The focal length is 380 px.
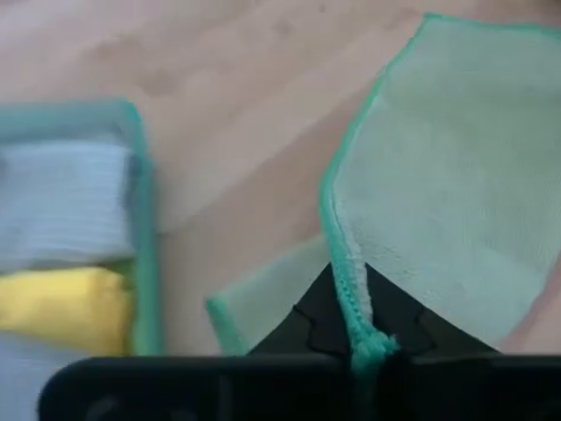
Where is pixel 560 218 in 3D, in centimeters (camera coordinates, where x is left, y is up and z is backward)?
(-26.2, -0.7, -33.1)

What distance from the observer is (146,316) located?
241mm

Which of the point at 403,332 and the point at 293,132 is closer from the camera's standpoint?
the point at 403,332

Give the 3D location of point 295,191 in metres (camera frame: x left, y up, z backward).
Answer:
(-0.013, 0.016, -0.326)

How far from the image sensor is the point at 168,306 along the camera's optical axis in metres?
0.29

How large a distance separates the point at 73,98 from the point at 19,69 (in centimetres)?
5.5

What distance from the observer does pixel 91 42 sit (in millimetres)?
364

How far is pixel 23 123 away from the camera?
0.27 meters

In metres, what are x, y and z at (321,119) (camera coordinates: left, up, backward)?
(-0.039, 0.084, -0.352)

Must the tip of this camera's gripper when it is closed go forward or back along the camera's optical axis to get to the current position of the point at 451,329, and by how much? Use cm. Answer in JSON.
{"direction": "back", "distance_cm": 4.4}

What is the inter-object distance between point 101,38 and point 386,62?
0.902 feet

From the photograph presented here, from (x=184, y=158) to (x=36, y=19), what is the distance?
19.7 centimetres

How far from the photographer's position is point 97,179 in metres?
0.25

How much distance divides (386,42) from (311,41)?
80 millimetres

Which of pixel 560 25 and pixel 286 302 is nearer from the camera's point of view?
pixel 286 302

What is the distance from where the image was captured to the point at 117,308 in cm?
23.4

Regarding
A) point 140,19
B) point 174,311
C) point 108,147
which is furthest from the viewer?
point 140,19

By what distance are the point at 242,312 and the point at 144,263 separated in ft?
0.27

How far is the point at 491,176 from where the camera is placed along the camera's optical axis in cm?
33.5

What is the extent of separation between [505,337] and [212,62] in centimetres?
35.6

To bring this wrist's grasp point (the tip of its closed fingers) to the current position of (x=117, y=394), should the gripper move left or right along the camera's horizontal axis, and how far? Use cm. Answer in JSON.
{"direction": "left", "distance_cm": 3.6}

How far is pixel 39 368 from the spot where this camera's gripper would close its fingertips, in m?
0.18

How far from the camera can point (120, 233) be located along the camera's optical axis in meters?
0.24

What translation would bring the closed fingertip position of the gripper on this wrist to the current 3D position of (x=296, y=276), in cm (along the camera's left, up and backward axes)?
(0.7, -3.2, -19.2)

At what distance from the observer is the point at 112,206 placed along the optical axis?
247mm

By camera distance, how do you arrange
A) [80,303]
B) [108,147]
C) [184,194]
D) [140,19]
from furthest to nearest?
[140,19] → [184,194] → [108,147] → [80,303]

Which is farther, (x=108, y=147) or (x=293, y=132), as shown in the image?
(x=293, y=132)
